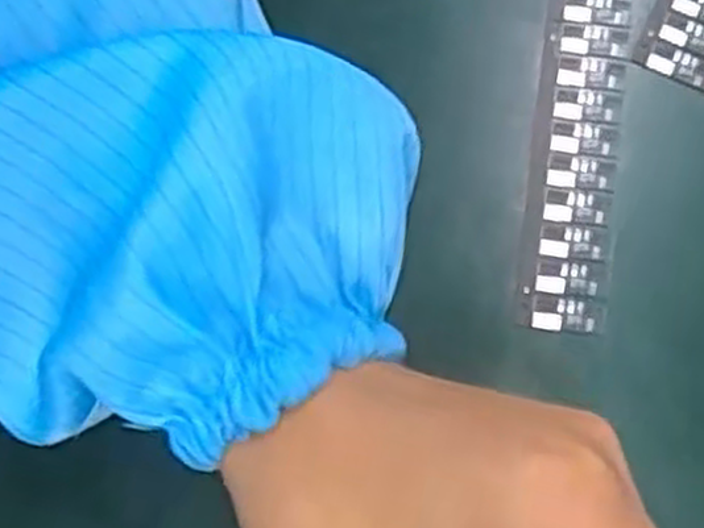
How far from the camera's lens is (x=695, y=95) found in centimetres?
28.0

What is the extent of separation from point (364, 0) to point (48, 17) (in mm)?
94

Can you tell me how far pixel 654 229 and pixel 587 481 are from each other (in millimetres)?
97

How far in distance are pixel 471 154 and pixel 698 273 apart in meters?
0.072

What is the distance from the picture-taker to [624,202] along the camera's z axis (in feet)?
0.910

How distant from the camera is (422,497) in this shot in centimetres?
20.9

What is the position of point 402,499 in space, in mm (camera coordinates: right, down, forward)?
(11, 48, 210)

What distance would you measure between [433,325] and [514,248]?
0.031m

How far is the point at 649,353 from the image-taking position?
0.270 metres

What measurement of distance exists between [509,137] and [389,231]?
0.057 meters

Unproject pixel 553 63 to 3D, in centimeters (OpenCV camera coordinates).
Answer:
(5.8, -5.8, 28.8)

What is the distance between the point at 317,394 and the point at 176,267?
4.0cm

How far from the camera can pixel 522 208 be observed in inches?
11.02

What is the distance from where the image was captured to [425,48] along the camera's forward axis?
292 millimetres

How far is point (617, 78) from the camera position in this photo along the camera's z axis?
0.929 feet

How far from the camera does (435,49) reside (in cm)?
29.2

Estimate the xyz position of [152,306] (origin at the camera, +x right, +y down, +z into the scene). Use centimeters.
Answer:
(-4.0, 0.8, 21.4)

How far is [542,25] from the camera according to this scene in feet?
0.947
